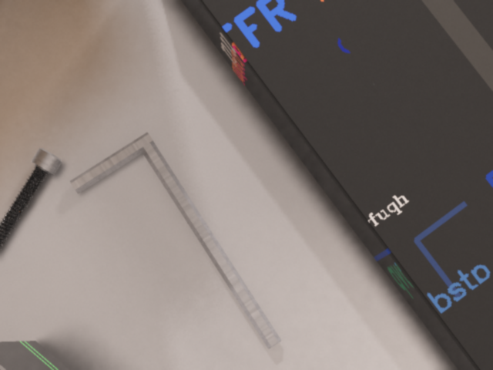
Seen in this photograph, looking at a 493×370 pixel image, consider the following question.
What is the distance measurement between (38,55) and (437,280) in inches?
6.41

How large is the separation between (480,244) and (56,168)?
14.7 cm

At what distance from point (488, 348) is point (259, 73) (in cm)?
11.5

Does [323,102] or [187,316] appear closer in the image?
[323,102]

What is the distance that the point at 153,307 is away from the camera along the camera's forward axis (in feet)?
1.261

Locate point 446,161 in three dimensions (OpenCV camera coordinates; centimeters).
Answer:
(6.5, -0.8, 35.5)

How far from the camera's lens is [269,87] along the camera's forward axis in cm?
35.9

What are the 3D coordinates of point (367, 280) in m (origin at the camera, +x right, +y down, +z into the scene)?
(0.043, 0.033, 0.385)

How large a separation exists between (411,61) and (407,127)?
0.022m

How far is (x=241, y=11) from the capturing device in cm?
36.2

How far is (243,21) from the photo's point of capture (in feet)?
1.187

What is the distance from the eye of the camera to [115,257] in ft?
1.268

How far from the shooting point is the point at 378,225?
0.352 metres

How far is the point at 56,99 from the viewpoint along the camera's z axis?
0.394m

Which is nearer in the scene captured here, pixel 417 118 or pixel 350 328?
pixel 417 118

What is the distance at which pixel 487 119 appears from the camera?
14.06 inches

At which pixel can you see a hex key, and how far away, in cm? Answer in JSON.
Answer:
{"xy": [191, 219], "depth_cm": 38.4}
